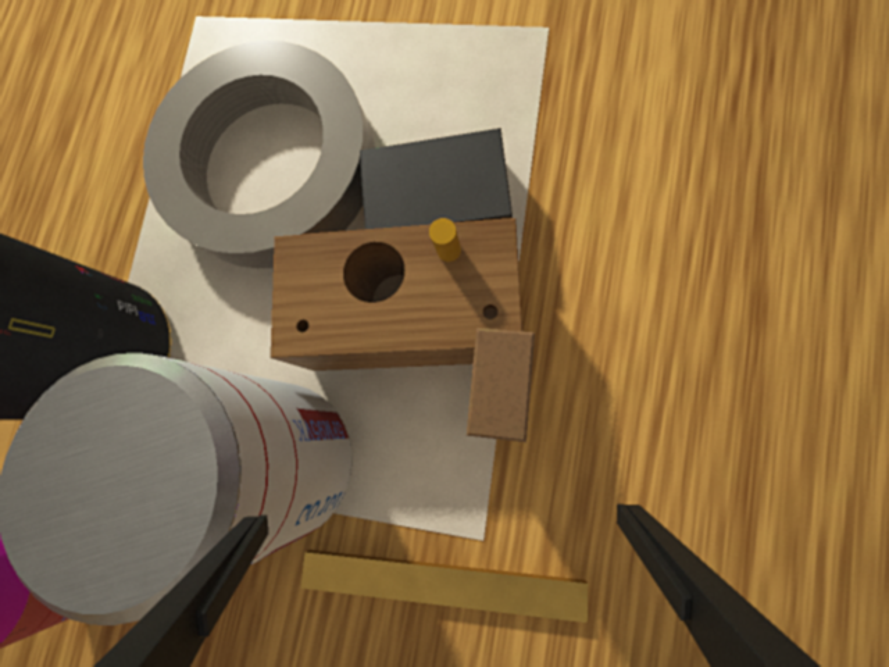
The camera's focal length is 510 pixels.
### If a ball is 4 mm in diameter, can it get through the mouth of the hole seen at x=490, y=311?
Yes

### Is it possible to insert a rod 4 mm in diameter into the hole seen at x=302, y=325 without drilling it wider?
Yes

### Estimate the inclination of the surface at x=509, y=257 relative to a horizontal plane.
1 deg

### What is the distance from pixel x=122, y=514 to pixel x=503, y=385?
109 mm

